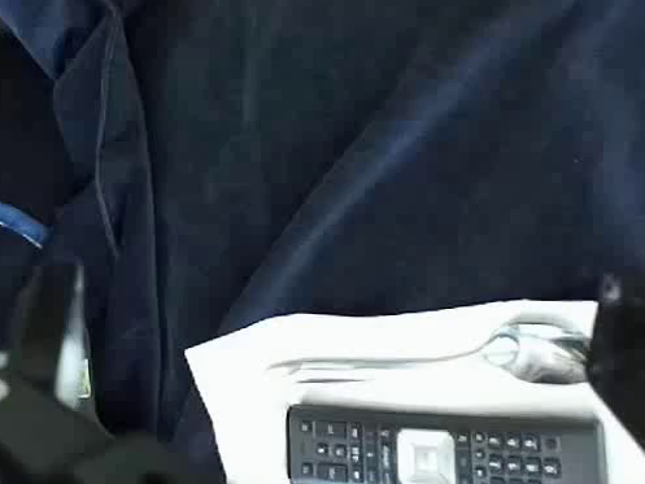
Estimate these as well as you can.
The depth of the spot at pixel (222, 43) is twenty-five inches.
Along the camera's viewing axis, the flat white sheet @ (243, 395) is twenty-five inches out.
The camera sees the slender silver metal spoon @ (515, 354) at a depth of twenty-three inches.
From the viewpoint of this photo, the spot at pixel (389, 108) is twenty-two inches away.
